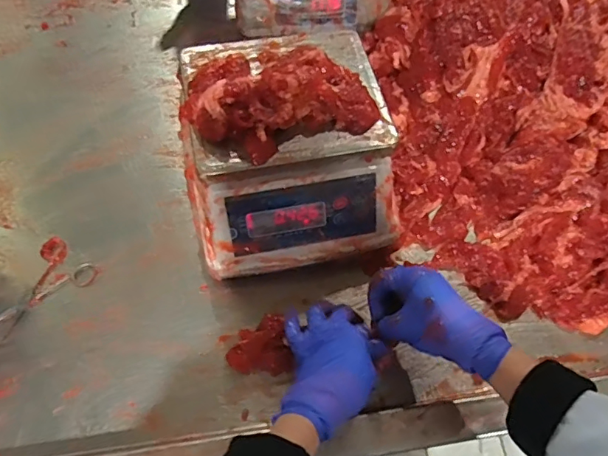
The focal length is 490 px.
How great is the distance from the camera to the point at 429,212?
633mm

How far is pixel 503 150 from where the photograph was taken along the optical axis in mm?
652

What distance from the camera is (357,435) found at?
49.0 centimetres

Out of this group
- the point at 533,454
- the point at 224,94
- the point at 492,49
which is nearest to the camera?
the point at 533,454

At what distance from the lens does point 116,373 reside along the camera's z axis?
537 millimetres

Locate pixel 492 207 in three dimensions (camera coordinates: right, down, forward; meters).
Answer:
(0.242, -0.026, 0.632)

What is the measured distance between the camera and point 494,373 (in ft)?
1.38

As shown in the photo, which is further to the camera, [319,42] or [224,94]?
[319,42]

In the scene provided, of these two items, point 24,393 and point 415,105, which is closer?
point 24,393

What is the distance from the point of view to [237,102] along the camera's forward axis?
1.560 feet

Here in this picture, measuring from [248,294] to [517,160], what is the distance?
38.1 centimetres

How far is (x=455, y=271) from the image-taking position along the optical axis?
60.2cm

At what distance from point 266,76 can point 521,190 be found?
355 millimetres

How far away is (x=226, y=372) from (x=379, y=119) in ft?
1.05

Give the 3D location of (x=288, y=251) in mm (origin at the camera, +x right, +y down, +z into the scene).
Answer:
(-18, 27, 554)

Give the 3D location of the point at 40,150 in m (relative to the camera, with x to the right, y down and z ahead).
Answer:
(-0.353, -0.103, 0.659)

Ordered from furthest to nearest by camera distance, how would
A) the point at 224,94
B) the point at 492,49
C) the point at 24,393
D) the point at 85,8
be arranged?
the point at 85,8, the point at 492,49, the point at 24,393, the point at 224,94

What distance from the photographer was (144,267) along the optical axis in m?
0.59

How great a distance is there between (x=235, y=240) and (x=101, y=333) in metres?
0.19

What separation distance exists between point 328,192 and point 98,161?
0.33 m

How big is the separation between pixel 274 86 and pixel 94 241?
0.30m

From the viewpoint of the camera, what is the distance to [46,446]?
499mm

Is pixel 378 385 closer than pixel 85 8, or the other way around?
pixel 378 385
